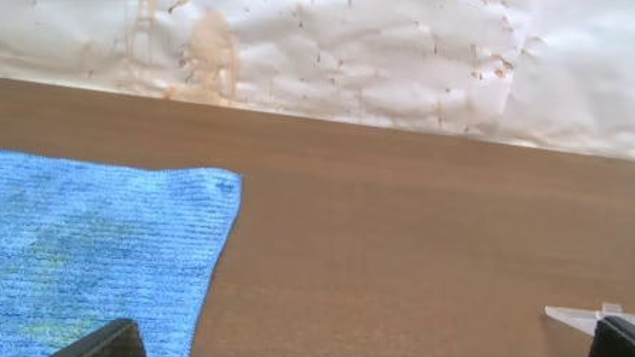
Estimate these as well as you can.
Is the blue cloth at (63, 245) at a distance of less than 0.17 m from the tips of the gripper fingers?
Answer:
nope
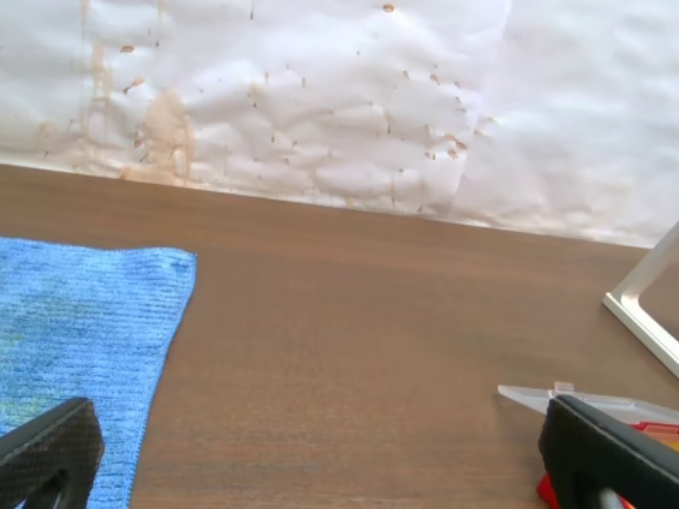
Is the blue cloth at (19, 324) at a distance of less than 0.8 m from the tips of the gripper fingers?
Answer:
yep
